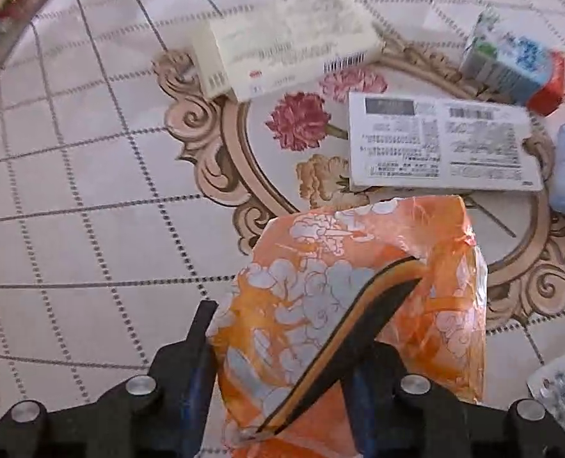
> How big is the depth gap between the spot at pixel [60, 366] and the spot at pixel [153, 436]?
Something like 20.6 cm.
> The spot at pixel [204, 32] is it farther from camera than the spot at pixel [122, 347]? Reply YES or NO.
YES
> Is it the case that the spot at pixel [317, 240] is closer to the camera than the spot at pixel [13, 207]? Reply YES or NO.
YES
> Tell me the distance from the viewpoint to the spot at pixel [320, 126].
It's 30.8 cm away.
